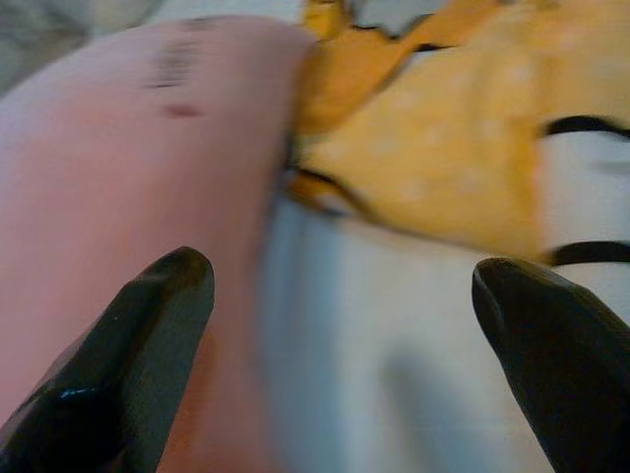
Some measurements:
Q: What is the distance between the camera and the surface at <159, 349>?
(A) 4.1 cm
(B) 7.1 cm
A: B
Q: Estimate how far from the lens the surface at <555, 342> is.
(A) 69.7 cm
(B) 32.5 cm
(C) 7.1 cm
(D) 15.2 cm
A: C
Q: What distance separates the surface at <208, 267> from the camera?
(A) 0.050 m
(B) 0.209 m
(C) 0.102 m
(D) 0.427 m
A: C
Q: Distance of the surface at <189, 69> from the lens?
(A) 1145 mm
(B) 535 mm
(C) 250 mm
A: C
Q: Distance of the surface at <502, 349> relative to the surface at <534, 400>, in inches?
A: 0.5 in.
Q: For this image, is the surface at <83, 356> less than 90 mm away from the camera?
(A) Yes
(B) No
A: A
